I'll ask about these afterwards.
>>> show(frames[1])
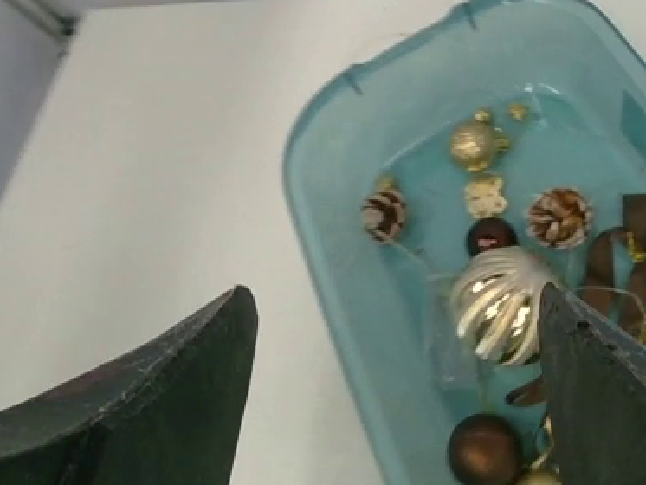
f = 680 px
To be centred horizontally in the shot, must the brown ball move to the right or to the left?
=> Left.
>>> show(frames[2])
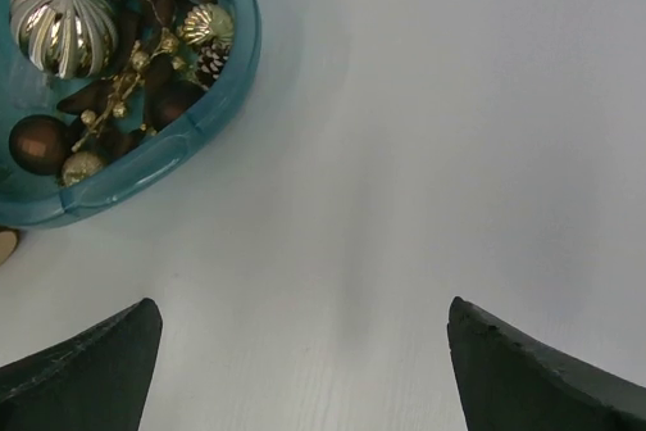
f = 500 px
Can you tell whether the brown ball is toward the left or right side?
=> Left.
